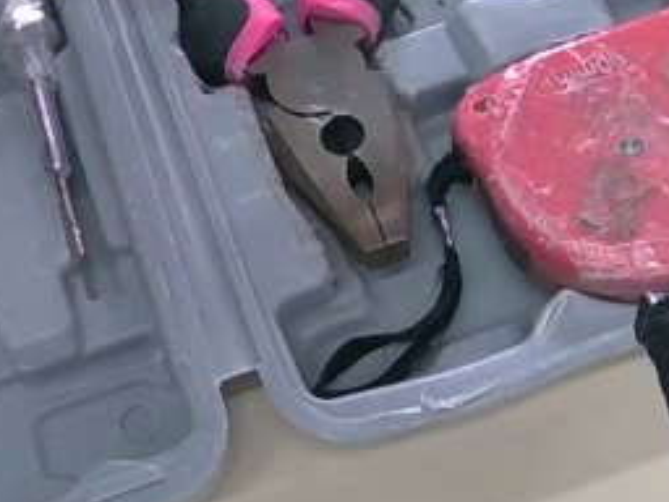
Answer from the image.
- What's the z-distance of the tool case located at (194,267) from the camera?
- About 202 mm.
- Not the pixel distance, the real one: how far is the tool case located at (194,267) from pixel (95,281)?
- About 23 mm.
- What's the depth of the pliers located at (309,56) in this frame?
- About 222 mm.
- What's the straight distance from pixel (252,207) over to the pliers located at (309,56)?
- About 38 mm.
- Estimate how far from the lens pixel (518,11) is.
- About 225 mm.
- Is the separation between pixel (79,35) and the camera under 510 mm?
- Yes.
